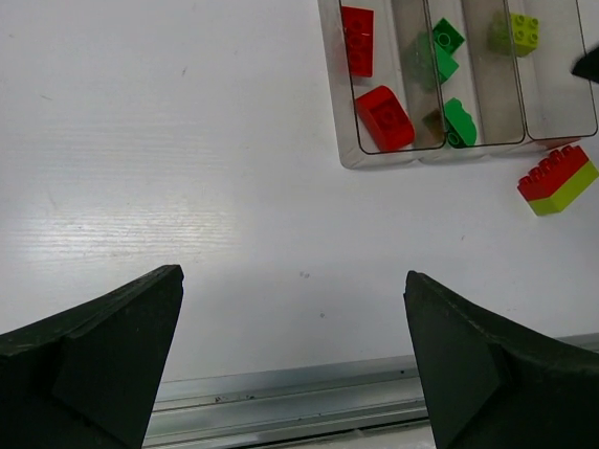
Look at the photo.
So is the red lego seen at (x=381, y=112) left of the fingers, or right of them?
Going by the photo, right.
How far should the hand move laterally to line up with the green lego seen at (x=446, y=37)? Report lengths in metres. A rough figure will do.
Something like 0.14 m right.
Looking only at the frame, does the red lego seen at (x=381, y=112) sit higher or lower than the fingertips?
The red lego seen at (x=381, y=112) is higher in the frame.
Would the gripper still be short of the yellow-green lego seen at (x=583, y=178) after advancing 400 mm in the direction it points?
No.
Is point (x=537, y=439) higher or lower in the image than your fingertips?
In the image, point (x=537, y=439) appears lower than the fingertips.
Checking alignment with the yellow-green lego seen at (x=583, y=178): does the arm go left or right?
right
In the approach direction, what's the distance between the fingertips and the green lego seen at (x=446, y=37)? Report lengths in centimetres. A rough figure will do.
The green lego seen at (x=446, y=37) is 32 cm ahead.
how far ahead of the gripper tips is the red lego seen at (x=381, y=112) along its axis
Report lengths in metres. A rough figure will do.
Still 0.24 m.
